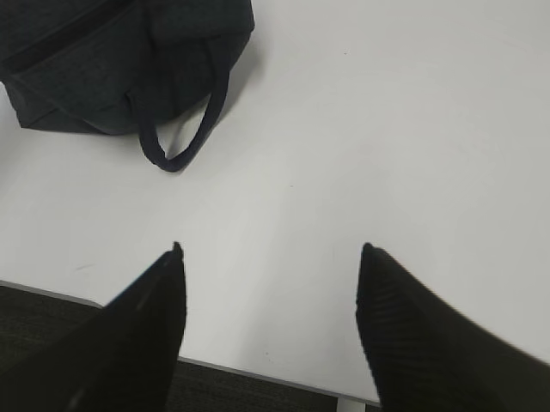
<question>The point at column 297, row 245: less than 56 cm from camera?</question>
<answer>yes</answer>
<question>What's the distance from my viewpoint to the point at column 85, row 260? A rough figure will do. Reply in plain English.</question>
<answer>Depth: 35 cm.</answer>
<question>Compute the depth of the point at column 395, row 23 in camera coordinates. A rough figure will do. Reply in plain English.</question>
<answer>That's 57 cm.</answer>
<question>Next: the point at column 137, row 245 or the point at column 387, row 160, which is closer to the camera? Reply in plain English.</question>
<answer>The point at column 137, row 245, I think.</answer>
<question>distance from camera to the point at column 486, row 129? A rough figure will do. Reply in plain English.</question>
<answer>Close to 47 cm.</answer>
